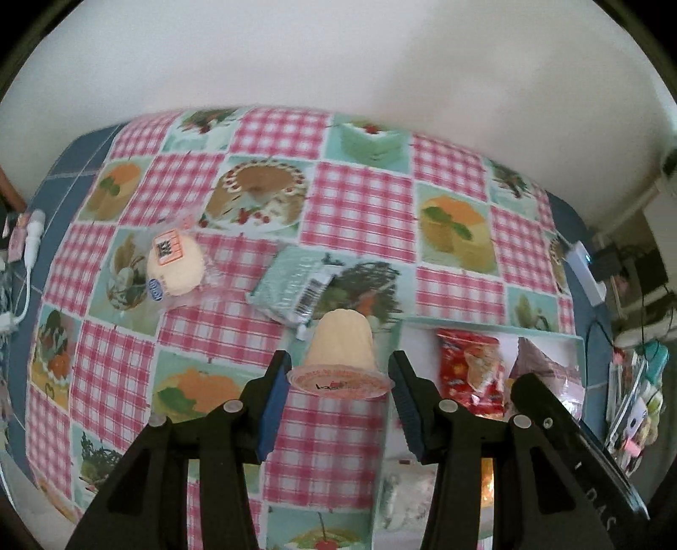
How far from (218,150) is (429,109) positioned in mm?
315

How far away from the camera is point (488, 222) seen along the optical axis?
1.006 feet

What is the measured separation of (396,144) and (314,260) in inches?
8.75

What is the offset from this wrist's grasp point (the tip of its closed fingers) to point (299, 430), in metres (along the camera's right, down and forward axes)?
(-0.032, 0.084, 0.066)

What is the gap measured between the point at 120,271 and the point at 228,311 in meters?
0.15

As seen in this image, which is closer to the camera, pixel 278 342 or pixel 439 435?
pixel 439 435

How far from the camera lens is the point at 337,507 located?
172 millimetres

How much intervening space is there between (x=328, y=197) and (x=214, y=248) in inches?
5.45

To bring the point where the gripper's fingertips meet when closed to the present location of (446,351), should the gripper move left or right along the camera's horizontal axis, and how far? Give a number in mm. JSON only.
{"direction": "right", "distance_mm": 99}

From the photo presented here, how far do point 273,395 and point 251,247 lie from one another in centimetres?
19.6

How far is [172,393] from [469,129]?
52.7 cm

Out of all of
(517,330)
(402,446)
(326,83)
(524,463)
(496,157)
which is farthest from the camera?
(496,157)

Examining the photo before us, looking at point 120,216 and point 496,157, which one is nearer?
point 120,216

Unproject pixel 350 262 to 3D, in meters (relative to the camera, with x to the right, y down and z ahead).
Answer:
(0.013, -0.028, 0.258)

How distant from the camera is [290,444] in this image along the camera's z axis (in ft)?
0.63

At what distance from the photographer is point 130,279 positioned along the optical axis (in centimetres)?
21.9

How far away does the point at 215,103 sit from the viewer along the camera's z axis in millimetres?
319

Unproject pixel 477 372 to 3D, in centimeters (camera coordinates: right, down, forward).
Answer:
(12.1, 7.0, 19.4)

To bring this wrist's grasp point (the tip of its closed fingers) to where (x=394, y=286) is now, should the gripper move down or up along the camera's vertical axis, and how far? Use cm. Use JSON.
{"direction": "up", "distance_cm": 3.9}

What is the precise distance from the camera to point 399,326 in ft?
0.69

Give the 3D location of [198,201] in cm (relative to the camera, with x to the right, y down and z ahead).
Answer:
(-16.4, -10.6, 26.2)

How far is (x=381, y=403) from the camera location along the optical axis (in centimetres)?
21.3

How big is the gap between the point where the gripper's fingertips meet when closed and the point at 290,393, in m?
0.10

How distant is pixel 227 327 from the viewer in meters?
0.22

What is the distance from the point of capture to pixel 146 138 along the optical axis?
27.5cm

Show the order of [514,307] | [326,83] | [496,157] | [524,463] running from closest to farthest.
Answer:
[524,463] < [514,307] < [326,83] < [496,157]

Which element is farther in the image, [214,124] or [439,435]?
[214,124]
